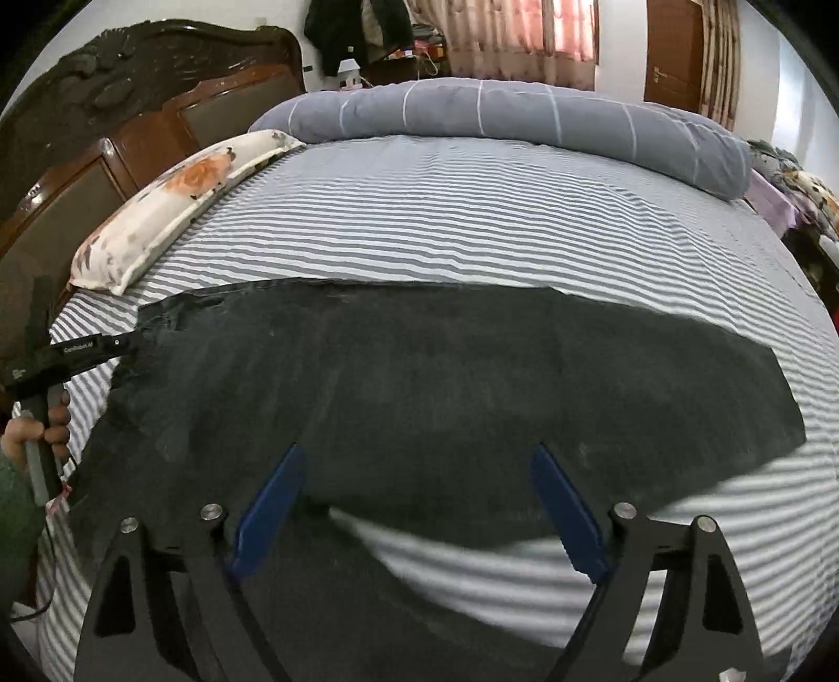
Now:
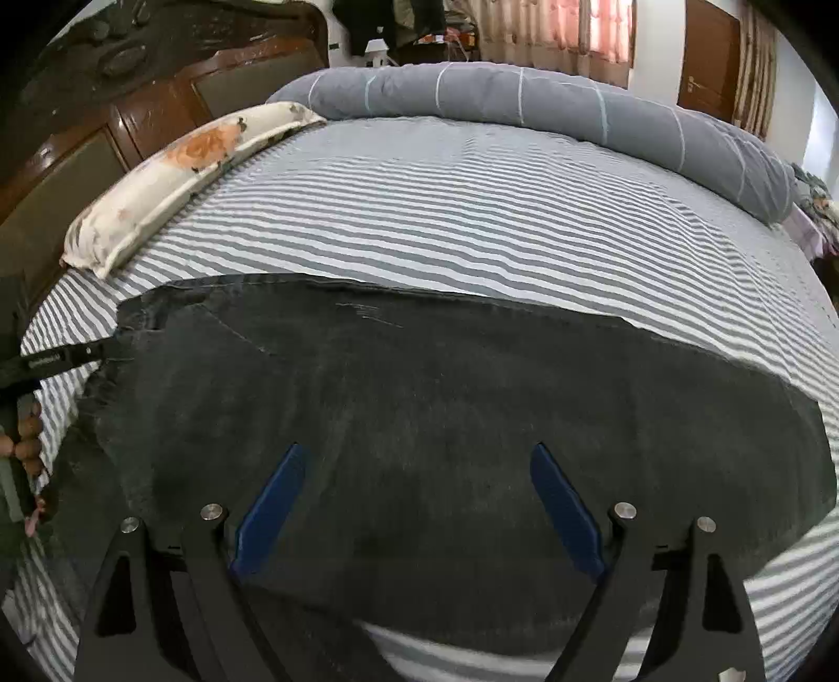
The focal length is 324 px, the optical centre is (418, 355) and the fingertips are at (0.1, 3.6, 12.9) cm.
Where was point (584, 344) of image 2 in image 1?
[518, 310]
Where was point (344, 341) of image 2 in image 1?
[332, 322]
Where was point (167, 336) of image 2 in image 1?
[189, 333]
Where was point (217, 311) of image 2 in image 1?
[231, 310]
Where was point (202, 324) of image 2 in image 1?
[220, 320]
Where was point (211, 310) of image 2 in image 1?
[227, 309]
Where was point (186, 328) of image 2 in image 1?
[206, 324]
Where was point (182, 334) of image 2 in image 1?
[204, 329]
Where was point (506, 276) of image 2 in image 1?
[458, 266]
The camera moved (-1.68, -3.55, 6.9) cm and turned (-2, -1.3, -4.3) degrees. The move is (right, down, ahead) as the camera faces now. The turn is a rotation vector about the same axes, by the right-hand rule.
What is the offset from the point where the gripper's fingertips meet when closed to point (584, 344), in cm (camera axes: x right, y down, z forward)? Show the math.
In image 1: (518, 310)
Lens distortion: too large to triangulate
Depth by eye ≈ 20.5 cm
Right of the camera ≈ 11.6 cm
Down from the camera ≈ -0.7 cm
From the fingertips = (right, down, depth) - fingertips = (11.6, -0.7, 20.5) - (0.1, 3.6, 12.9) = (11.5, -4.3, 7.6) cm
Between the fingers? no
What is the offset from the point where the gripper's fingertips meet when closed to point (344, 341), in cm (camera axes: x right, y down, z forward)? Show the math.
In image 1: (332, 322)
Lens distortion: small
Corrected for the turn = (332, 322) rotated by (2, 1.3, 4.3) degrees = (343, 305)
Parallax in y = 305 - 341 = -36 px
Pixels from centre = 305 - 355 = -50 px
Depth = (focal length * move down - pixels from centre * move ahead) / parallax = (324 * (-3.55) - (-50) * 6.9) / (-36) = (-1150.2 - (-345)) / (-36) = -805.2 / (-36) = 22.4 cm
Right of the camera = (x - centre x) * depth / focal length = (344 - 418) * 22.4 / 324 = -5.1 cm
Down from the camera = (y - centre y) * depth / focal length = (341 - 355) * 22.4 / 324 = -1.0 cm
From the fingertips = (right, down, depth) - fingertips = (-5.1, -1.0, 22.4) - (0.1, 3.6, 12.9) = (-5.2, -4.6, 9.5) cm
Between the fingers? no
